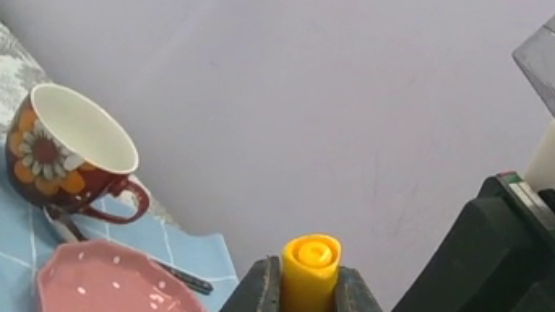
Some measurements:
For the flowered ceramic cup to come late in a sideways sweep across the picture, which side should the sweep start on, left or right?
Right
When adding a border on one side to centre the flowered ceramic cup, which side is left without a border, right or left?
Right
